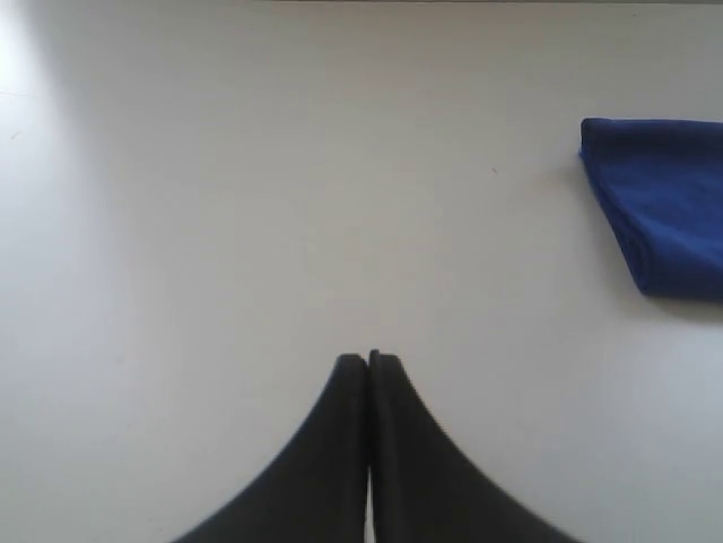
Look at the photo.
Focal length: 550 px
How far off is the surface at (488, 165) from whoever took this picture in centimetres? approximately 40.4 centimeters
How far off is the surface at (697, 394) from whoever took this picture in centimetres? approximately 26.6 centimeters
How far off is the surface at (356, 144) from whoever took this picture in centimetres? approximately 42.0 centimeters
How far off is the surface at (696, 18) from whoever took this picture in centimetres? approximately 62.0 centimeters
How far off is the surface at (277, 186) from whoever took this picture in centimetres? approximately 37.7 centimeters
How far off is the surface at (314, 467) from whoever took this picture in centimetres? approximately 7.5 centimeters
